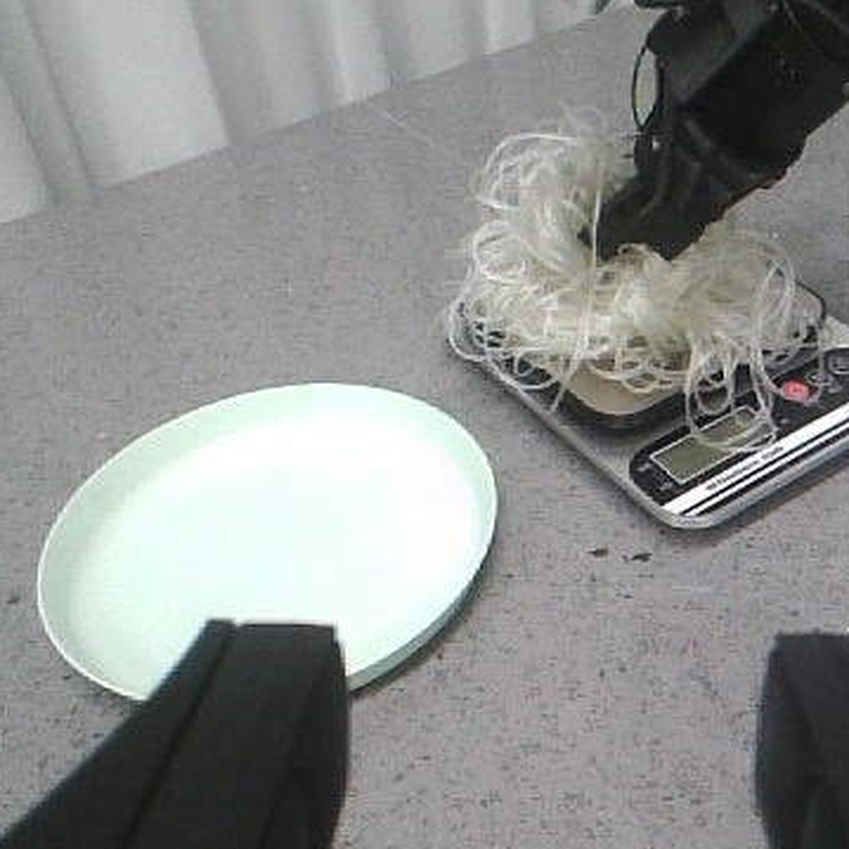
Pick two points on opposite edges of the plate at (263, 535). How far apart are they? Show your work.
Actual size ≈ 18.3 cm
Edge pixels: (43, 549), (494, 529)
Apparent size = sqrt((494 - 43)^2 + (549 - 529)^2) = 451 px
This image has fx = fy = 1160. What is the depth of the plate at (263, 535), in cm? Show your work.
Distance from the camera = focal length * actual size / apparent size = 1160 * 18.3 / 451 = 47.1 cm
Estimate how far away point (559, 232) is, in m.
0.49
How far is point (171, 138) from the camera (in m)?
0.78
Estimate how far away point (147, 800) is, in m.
0.09
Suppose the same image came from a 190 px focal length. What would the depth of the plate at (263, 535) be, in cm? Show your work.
Distance from the camera = focal length * actual size / apparent size = 190 * 18.3 / 451 = 7.7 cm
